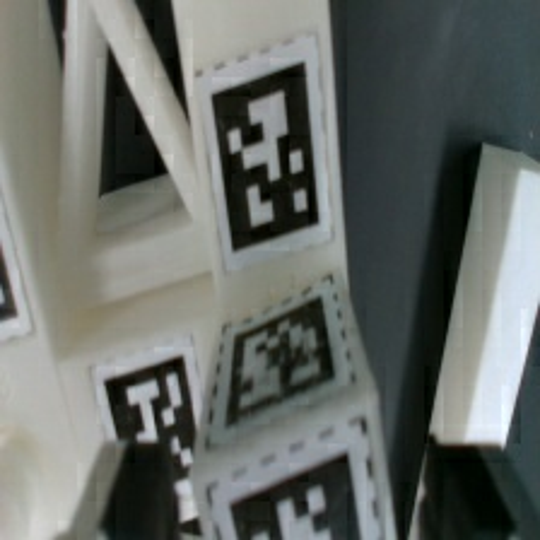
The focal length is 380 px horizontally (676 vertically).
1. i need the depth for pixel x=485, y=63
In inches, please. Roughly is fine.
7 inches
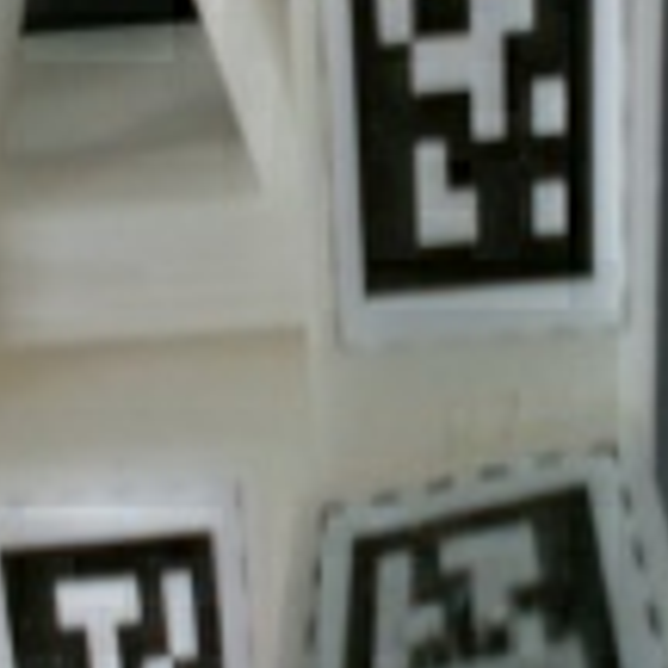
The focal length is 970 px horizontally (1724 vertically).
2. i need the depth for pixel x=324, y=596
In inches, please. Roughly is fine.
3 inches
